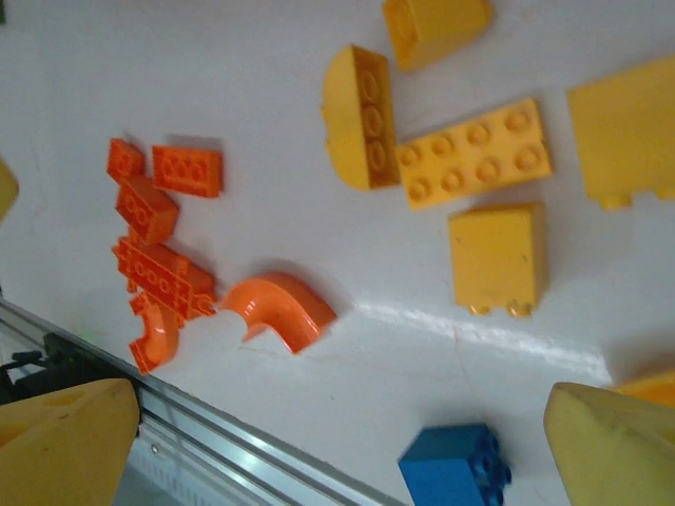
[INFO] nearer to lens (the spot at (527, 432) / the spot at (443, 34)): spot at (443, 34)
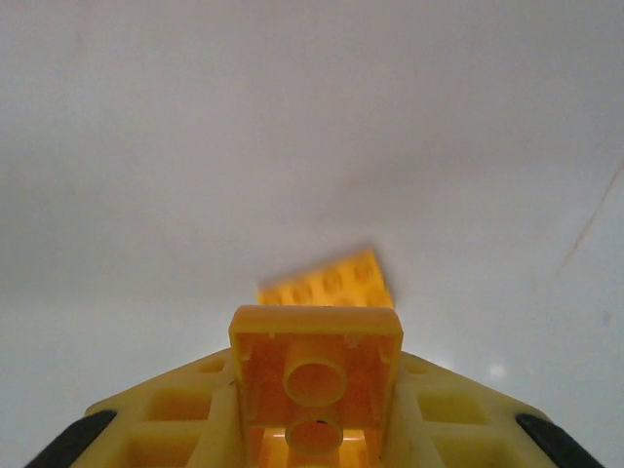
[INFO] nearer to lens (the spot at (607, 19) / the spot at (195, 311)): spot at (607, 19)
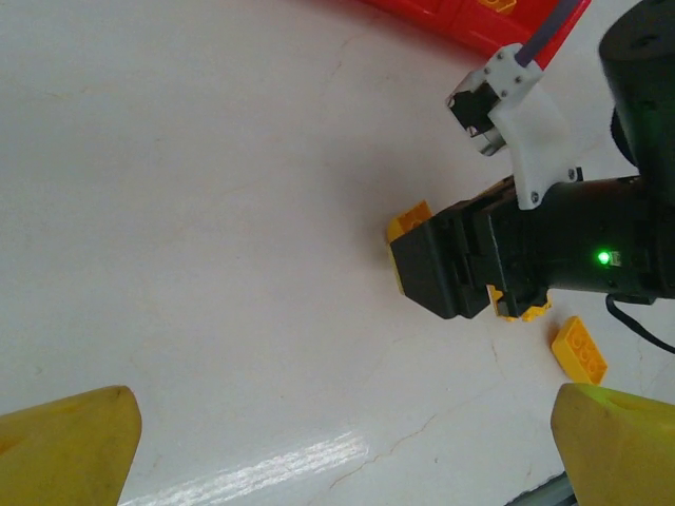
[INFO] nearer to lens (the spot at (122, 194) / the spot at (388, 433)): spot at (122, 194)
